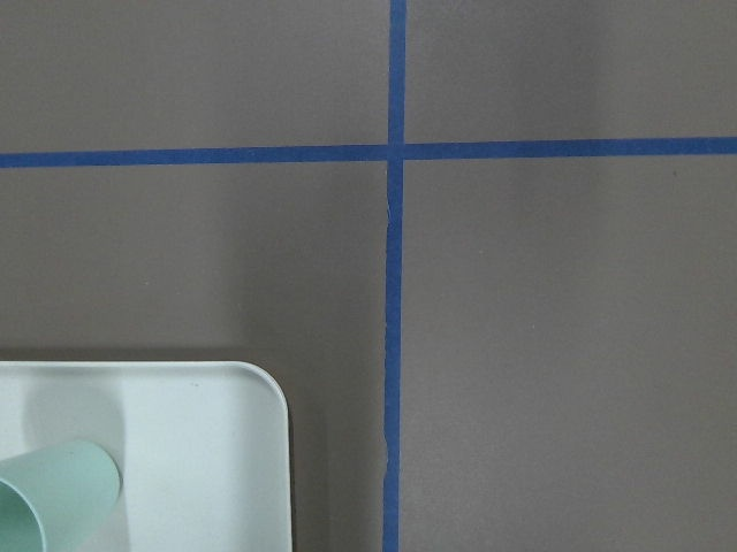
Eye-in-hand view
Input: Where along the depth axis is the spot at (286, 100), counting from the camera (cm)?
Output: approx. 34.3 cm
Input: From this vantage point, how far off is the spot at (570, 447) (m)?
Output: approx. 0.330 m
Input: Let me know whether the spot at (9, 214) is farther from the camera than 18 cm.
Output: yes
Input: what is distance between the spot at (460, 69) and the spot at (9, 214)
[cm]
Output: approx. 32.2 cm
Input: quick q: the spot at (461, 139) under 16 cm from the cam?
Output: no
